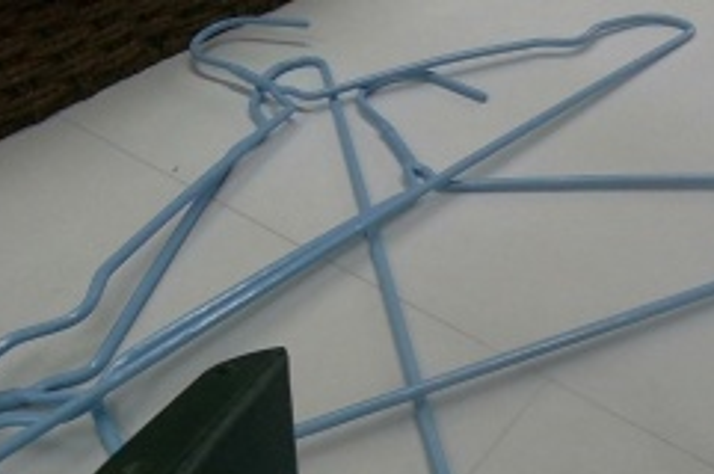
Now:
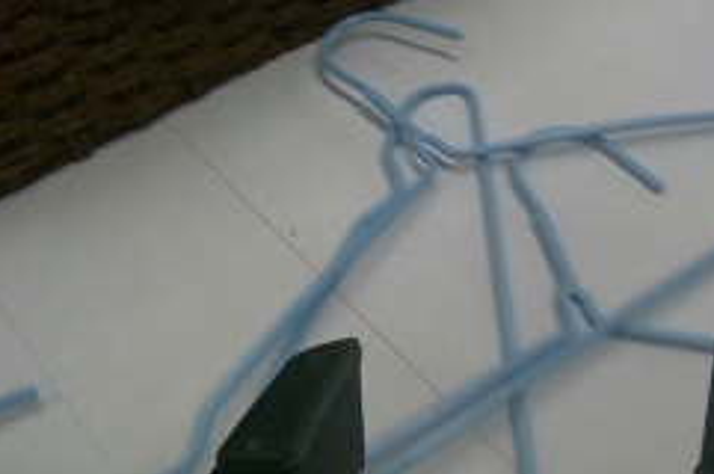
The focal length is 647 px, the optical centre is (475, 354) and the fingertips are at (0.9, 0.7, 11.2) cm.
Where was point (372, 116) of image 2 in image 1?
[240, 88]
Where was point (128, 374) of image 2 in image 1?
[32, 279]
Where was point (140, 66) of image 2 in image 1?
[29, 65]
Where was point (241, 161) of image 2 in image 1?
[128, 131]
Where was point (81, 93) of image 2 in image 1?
out of view
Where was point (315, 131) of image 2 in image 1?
[192, 106]
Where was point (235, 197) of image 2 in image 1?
[124, 155]
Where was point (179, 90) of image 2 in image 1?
[68, 87]
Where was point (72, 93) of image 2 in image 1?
out of view
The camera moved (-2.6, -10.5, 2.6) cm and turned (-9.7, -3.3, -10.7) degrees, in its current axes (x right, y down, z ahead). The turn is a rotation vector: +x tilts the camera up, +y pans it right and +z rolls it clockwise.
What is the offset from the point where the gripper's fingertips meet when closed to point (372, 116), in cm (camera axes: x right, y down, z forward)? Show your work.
Same point in image 1: (240, 88)
Lens distortion: small
With the camera's turn undone = (240, 88) rotated by (9.7, 3.3, 10.7) degrees = (329, -85)
Parallax in y = -85 − 116 = -201 px
Pixels from centre = -85 − 354 = -439 px
Depth = (focal length × move down − pixels from centre × move ahead) ÷ parallax = (647 × (-10.5) − (-439) × 2.6) ÷ (-201) = (-6793.5 − (-1141.4)) ÷ (-201) = -5652.1 ÷ (-201) = 28.1 cm
Right of the camera = (x − centre x) × depth ÷ focal length = (372 − 475) × 28.1 ÷ 647 = -4.5 cm
Down from the camera = (y − centre y) × depth ÷ focal length = (116 − 354) × 28.1 ÷ 647 = -10.3 cm
Offset = (right, down, depth) − fingertips = (-4.5, -10.3, 28.1) − (0.9, 0.7, 11.2) = (-5.4, -11.0, 16.9) cm
Between the fingers? no
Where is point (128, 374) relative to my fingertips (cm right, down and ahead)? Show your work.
Same point in image 1: (32, 279)
Lens distortion: small
With the camera's turn undone = (32, 279) rotated by (9.7, 3.3, 10.7) degrees = (98, 91)
Parallax in y = 91 − 374 = -283 px
Pixels from centre = 91 − 354 = -263 px
Depth = (focal length × move down − pixels from centre × move ahead) ÷ parallax = (647 × (-10.5) − (-263) × 2.6) ÷ (-283) = (-6793.5 − (-683.8)) ÷ (-283) = -6109.7 ÷ (-283) = 21.6 cm
Right of the camera = (x − centre x) × depth ÷ focal length = (128 − 475) × 21.6 ÷ 647 = -11.6 cm
Down from the camera = (y − centre y) × depth ÷ focal length = (374 − 354) × 21.6 ÷ 647 = 0.7 cm
Offset = (right, down, depth) − fingertips = (-11.6, 0.7, 21.6) − (0.9, 0.7, 11.2) = (-12.5, 0.0, 10.4) cm
Between the fingers? no
